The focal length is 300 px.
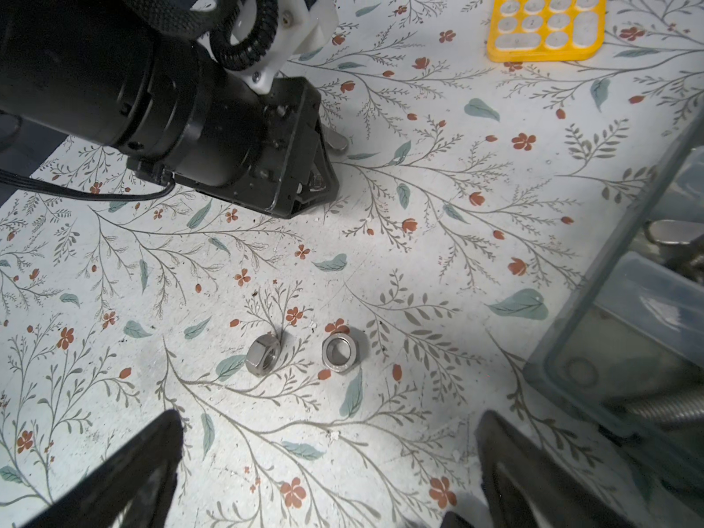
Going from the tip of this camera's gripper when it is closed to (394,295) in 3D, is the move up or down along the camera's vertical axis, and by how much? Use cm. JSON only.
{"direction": "up", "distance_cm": 2.7}

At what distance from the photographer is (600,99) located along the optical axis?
244mm

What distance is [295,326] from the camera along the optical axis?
22.1 centimetres

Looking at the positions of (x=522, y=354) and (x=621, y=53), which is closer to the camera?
(x=522, y=354)

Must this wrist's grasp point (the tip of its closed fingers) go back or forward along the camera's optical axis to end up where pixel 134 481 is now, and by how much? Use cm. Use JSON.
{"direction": "back", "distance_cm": 3.1}

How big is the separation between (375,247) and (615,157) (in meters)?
0.18

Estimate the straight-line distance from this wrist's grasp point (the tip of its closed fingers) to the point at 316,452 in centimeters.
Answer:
11.5

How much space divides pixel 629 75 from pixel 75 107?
0.36 metres

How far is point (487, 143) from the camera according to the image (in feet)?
0.81

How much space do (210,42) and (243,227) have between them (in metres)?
0.14

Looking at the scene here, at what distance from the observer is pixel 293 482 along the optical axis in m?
0.19

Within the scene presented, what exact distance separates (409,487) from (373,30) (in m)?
0.39

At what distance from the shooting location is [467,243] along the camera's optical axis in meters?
0.22

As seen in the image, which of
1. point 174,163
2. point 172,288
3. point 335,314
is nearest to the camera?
point 174,163

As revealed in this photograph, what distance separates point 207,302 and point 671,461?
274 millimetres

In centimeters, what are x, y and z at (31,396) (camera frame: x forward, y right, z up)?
(24.0, -28.1, -10.8)

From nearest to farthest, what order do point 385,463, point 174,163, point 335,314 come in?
point 174,163 < point 385,463 < point 335,314

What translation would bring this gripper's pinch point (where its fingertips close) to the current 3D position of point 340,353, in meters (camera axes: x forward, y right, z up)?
(0.109, -0.001, -0.009)

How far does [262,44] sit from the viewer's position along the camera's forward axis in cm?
13.2

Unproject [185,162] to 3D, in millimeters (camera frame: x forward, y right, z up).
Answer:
(132, -78, 45)

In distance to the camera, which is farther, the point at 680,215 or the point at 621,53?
the point at 621,53

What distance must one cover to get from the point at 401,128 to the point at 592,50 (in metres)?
0.16

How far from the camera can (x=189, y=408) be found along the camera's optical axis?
213 mm

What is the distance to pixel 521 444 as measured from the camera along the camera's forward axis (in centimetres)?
8.3

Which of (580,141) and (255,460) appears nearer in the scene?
(255,460)

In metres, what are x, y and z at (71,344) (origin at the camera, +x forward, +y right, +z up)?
(0.251, -0.254, -0.068)

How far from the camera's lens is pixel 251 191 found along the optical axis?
153 millimetres
